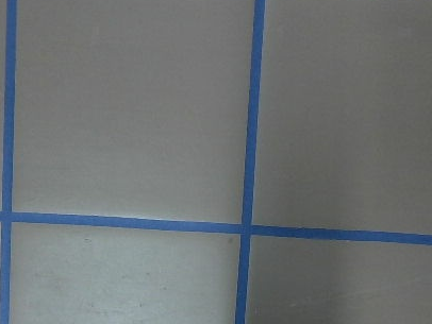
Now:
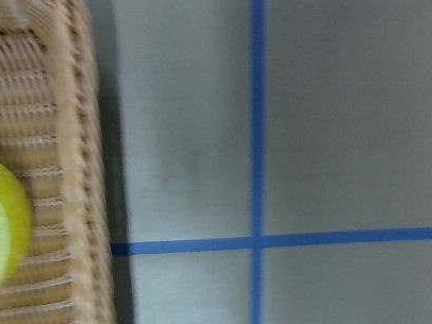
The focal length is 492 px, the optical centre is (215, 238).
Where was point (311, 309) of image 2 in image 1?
[48, 278]
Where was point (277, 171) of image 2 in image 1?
[23, 163]
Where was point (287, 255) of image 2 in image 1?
[29, 230]
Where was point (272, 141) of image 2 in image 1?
[20, 139]
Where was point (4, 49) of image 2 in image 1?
out of view
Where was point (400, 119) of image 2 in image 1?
[119, 131]
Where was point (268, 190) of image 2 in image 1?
[16, 177]
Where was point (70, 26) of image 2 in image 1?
out of view
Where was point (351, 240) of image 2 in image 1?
[81, 224]
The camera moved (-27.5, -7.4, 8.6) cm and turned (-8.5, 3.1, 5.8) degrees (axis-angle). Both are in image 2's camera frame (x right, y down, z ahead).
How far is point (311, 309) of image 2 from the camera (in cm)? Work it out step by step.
Match in image 1: (48, 278)
Lens distortion: small
With the camera's turn undone = (48, 278) rotated by (8.5, -3.1, -5.8) degrees = (20, 223)
Shift in x = 20 - 311 = -291 px
Pixels from centre = 20 - 215 = -195 px
Depth = (focal length * move right - pixels from centre * move ahead) / shift = (492 * (-27.5) - (-195) * 8.6) / (-291) = (-13530 - (-1677)) / (-291) = -11853 / (-291) = 40.7 cm
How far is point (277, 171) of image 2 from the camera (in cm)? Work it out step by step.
Match in image 1: (23, 163)
Lens distortion: small
With the camera's turn undone = (23, 163) rotated by (8.5, -3.1, -5.8) degrees = (-26, 106)
Shift in x = -26 - 277 = -303 px
Pixels from centre = -26 - 215 = -241 px
Depth = (focal length * move right - pixels from centre * move ahead) / shift = (492 * (-27.5) - (-241) * 8.6) / (-303) = (-13530 - (-2072.6)) / (-303) = -11457.4 / (-303) = 37.8 cm
